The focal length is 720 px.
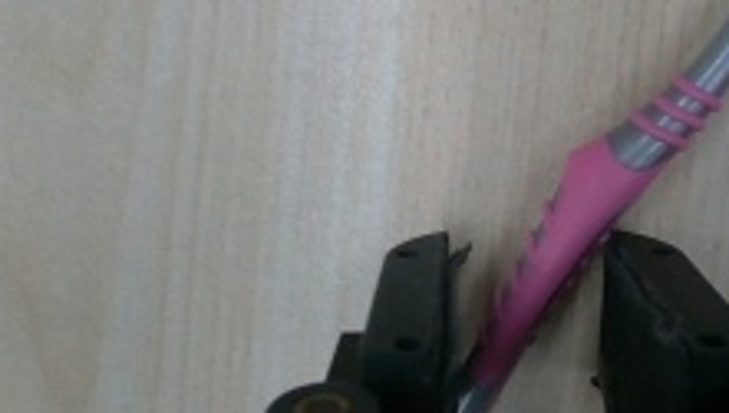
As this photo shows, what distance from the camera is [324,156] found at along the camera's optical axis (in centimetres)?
11.4

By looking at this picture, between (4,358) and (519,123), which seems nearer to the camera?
(519,123)

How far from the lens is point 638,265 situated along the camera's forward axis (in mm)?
80

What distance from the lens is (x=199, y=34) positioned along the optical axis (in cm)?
11.7

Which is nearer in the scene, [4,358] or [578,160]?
[578,160]

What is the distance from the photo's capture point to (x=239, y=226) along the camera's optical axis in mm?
119

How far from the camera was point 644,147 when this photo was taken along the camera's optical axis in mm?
98

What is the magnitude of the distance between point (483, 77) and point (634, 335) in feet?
0.15

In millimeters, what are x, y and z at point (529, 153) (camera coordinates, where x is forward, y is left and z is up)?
(106, -25, 8)

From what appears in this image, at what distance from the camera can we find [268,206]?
0.12 meters

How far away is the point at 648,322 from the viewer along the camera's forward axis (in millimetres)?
72

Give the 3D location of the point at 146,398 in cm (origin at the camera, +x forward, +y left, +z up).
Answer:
(12.7, 3.6, -3.3)

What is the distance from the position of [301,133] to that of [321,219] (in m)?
0.01

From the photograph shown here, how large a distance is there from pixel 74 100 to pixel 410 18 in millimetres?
56

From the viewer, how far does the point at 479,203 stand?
0.11m

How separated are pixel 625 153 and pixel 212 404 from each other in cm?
7.9

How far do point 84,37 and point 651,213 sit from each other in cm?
9.3

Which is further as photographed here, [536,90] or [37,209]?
[37,209]

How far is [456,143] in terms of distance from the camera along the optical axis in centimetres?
10.9

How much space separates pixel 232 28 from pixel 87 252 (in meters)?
0.04

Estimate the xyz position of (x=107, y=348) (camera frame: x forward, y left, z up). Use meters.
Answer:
(0.128, 0.043, -0.024)
